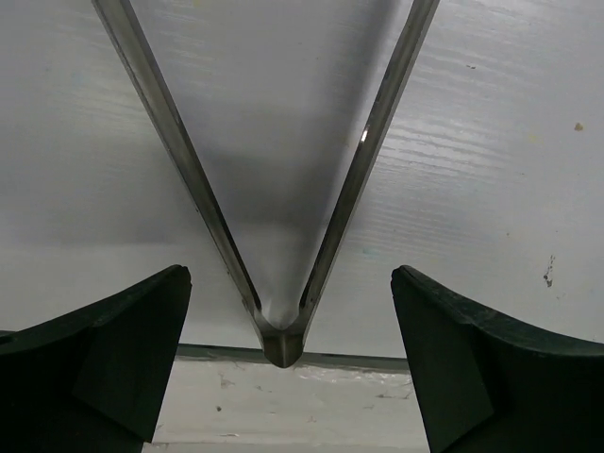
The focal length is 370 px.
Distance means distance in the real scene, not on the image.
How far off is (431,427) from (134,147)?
140mm

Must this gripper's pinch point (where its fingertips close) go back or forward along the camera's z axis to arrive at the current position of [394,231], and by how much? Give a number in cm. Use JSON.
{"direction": "forward", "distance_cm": 2.3}

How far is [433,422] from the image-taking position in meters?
0.106

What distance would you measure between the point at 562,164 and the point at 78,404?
0.194m

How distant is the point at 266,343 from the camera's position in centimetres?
20.2

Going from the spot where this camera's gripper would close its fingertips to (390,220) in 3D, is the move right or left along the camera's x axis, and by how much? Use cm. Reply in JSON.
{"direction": "right", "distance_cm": 4.5}

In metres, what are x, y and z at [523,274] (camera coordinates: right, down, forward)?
(0.117, 0.023, 0.195)

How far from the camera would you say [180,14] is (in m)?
0.118

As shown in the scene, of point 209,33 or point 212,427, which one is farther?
point 212,427

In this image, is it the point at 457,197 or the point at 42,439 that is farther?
the point at 457,197

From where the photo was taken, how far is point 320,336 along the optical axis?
0.685 ft

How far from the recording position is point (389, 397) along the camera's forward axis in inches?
9.53

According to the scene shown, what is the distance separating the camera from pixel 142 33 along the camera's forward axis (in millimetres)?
120

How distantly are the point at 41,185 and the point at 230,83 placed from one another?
8.6 centimetres

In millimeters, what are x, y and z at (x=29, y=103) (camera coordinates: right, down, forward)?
(-96, -45, 128)

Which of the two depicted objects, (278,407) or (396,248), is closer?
(396,248)

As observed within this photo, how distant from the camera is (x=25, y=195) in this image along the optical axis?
147mm

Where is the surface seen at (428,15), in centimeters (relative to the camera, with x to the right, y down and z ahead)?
(4.2, -7.3, 12.4)

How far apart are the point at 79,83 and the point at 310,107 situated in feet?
0.266

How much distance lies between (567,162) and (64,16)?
20.0 centimetres

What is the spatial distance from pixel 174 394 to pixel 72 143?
0.159m

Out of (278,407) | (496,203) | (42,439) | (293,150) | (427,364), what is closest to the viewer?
(42,439)

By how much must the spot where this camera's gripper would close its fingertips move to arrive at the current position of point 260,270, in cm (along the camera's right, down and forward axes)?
(-1.5, 0.2, 2.9)

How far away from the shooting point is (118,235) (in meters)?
0.161

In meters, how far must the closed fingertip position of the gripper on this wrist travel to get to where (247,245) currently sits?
0.030

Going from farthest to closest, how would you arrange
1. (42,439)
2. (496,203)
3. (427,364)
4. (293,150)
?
1. (496,203)
2. (293,150)
3. (427,364)
4. (42,439)

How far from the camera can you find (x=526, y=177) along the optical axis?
0.163m
